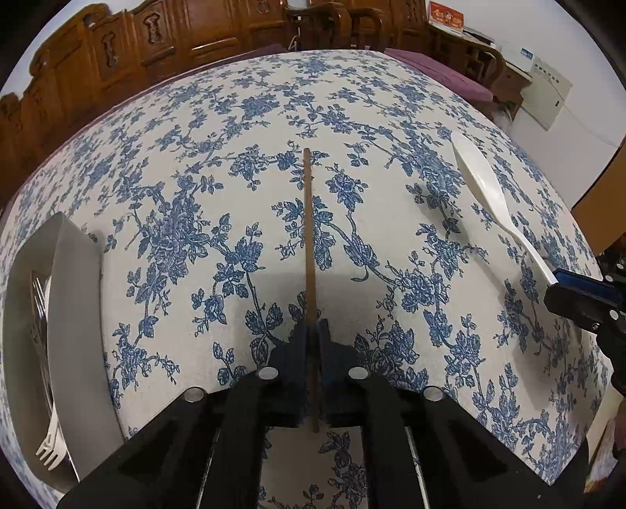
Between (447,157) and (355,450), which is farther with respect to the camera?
(447,157)

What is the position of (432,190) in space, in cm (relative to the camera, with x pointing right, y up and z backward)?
(10.2, 6.5, -18.0)

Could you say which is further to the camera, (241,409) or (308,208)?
(308,208)

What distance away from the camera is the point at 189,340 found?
12.6 centimetres

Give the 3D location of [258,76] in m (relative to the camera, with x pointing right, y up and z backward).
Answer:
(-0.089, 0.311, -0.297)

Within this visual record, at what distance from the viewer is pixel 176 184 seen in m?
0.181

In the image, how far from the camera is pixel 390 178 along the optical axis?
184mm

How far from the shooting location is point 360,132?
21.3 cm

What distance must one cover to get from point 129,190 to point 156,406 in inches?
7.94

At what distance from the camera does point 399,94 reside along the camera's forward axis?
272 millimetres

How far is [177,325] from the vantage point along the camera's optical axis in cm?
12.9

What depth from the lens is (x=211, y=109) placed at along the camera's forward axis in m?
0.244

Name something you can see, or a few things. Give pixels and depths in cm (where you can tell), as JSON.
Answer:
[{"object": "brown chopstick", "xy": [309, 243], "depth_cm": 15.5}, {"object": "blue flower tablecloth", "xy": [235, 157], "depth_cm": 19.2}, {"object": "gray tray", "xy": [74, 313]}]

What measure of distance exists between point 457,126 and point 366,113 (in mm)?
134

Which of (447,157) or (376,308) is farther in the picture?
(447,157)

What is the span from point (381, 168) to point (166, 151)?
22.4cm

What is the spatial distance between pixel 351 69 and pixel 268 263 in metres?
0.400

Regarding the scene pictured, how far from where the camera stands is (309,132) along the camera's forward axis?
212 mm
